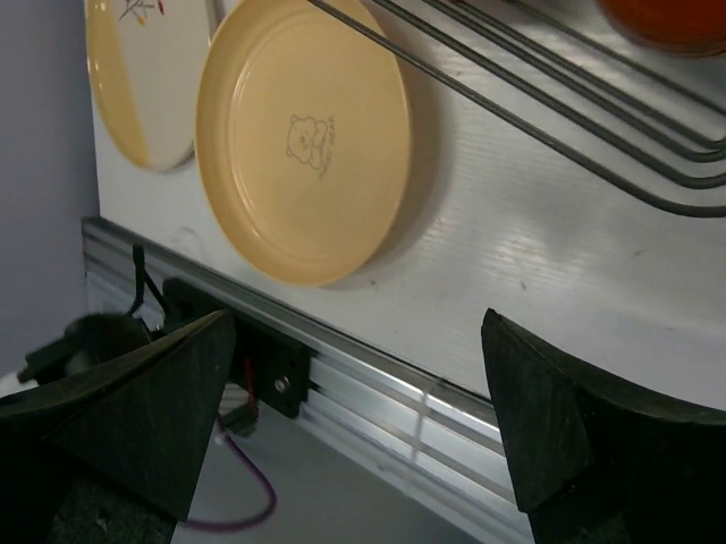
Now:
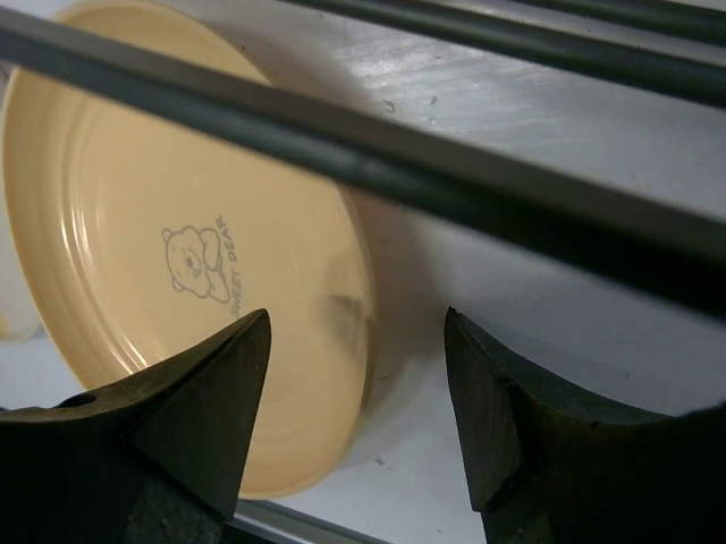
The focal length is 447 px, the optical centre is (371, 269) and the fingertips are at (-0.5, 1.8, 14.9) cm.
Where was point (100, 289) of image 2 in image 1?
[237, 143]
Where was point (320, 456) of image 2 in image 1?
[332, 272]
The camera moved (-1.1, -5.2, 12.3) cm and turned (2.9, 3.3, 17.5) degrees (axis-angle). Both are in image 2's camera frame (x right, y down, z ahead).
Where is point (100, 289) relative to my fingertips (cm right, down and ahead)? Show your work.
Match in image 1: (237, 143)
Lens distortion: small
With the camera's turn undone = (237, 143) rotated by (-2.9, -3.3, -17.5) degrees = (181, 215)
Parallax in x = 181 - 100 = 81 px
Pixels from centre = 181 - 371 = -190 px
Depth = (focal length * move right - pixels from centre * move ahead) / parallax = (447 * (-1.1) - (-190) * 12.3) / 81 = (-491.7 - (-2337)) / 81 = 1845.3 / 81 = 22.8 cm
Right of the camera ≈ -14.0 cm
Down from the camera ≈ 1.0 cm
From the fingertips = (right, down, depth) - fingertips = (-14.0, 1.0, 22.8) - (-0.5, 1.8, 14.9) = (-13.5, -0.8, 7.9) cm
Would closing now pinch that exact spot? no
